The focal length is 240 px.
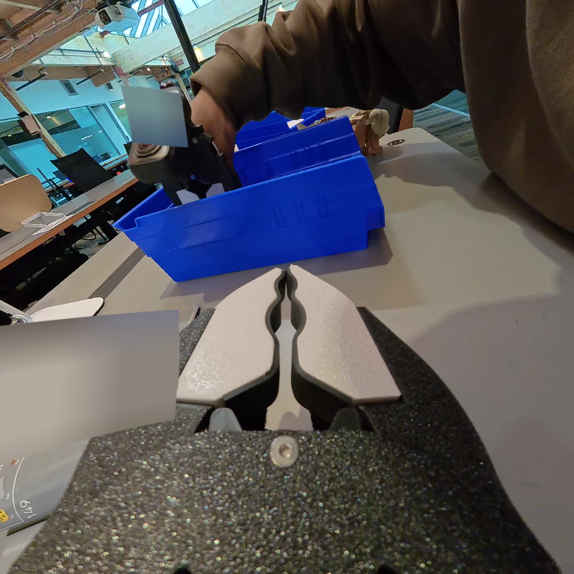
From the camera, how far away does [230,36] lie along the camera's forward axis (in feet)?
0.96

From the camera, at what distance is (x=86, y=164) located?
2.50 m

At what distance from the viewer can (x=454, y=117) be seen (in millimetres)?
2964

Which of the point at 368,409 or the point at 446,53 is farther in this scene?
the point at 446,53

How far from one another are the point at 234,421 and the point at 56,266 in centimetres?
235.9

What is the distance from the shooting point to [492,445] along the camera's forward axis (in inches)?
4.85

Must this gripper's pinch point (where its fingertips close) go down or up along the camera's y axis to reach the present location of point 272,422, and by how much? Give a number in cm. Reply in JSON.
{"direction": "down", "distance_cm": 10.2}

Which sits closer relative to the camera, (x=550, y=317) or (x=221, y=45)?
(x=550, y=317)

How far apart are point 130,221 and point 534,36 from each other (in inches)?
15.67

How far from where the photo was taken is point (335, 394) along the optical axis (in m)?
0.07

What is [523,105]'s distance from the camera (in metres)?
0.21

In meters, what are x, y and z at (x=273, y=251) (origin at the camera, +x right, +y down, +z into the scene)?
(-0.015, -0.042, 0.286)

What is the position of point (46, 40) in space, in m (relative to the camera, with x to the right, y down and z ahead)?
(-4.552, -4.653, 4.552)

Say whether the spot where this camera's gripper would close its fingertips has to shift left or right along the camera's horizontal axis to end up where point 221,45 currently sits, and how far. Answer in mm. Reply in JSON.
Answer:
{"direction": "left", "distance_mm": 80}

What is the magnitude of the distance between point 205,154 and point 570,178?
0.34 metres

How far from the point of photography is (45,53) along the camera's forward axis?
183.14 inches

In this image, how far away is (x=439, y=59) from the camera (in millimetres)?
285

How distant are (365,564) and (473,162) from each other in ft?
1.51

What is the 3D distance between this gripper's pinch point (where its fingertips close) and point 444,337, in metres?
0.12

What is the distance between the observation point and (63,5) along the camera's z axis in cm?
415.3

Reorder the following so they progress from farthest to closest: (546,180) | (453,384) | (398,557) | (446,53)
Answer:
1. (446,53)
2. (546,180)
3. (453,384)
4. (398,557)

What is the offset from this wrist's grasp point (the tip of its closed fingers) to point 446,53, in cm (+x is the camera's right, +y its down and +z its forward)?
(18.5, -26.0, 13.3)

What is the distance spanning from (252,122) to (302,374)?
2.922 ft

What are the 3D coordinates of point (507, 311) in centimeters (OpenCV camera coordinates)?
(15.8, 1.7, 17.2)

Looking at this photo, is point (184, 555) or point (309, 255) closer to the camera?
point (184, 555)

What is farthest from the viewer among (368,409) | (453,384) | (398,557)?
(453,384)

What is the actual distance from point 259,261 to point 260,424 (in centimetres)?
18.6
